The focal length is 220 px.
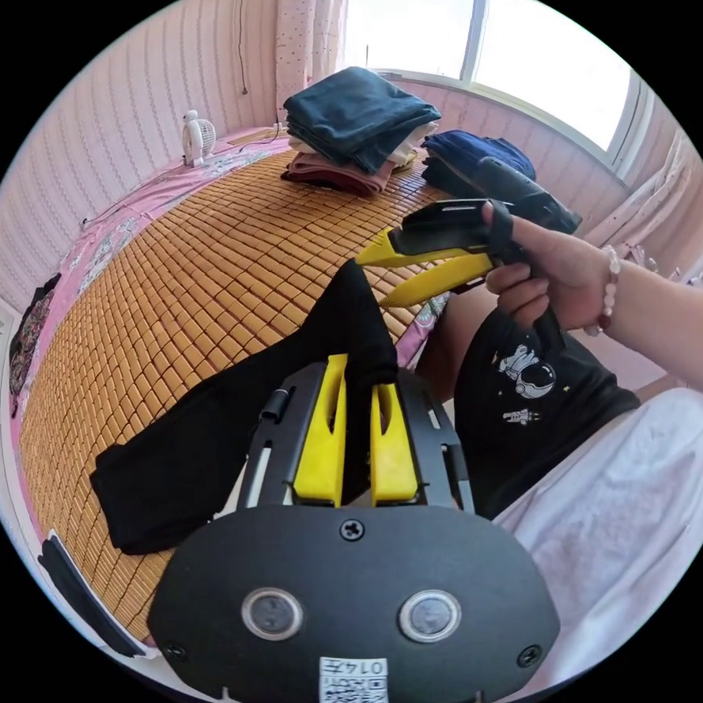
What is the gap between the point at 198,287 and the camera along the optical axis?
32.3cm

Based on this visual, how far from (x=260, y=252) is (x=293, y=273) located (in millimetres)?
89

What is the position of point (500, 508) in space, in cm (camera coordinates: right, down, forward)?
(13.0, 13.9, 13.9)

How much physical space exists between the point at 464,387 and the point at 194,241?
57.9cm

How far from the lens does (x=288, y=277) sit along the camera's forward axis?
1.067ft

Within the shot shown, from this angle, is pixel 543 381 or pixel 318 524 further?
pixel 543 381

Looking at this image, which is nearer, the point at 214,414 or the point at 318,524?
the point at 318,524

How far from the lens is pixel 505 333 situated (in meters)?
0.22

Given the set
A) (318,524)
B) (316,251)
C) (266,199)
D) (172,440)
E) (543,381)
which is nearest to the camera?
(318,524)

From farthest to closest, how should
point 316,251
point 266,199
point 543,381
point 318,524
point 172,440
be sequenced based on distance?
point 266,199, point 316,251, point 172,440, point 543,381, point 318,524

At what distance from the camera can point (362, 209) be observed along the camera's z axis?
16.38 inches

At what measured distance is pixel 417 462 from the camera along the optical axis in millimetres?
66

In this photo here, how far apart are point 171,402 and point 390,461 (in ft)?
1.00

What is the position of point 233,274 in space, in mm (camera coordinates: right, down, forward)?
(-197, -128, 331)

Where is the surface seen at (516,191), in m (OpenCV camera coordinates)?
(0.365, -0.361, 0.335)

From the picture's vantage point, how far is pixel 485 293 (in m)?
0.28

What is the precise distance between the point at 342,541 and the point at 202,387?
271mm

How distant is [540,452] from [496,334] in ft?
0.48

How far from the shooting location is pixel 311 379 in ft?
0.33

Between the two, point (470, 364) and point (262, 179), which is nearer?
point (470, 364)

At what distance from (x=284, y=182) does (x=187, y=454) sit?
2.125 feet

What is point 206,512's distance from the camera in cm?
17.6

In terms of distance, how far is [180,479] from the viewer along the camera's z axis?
0.615 feet
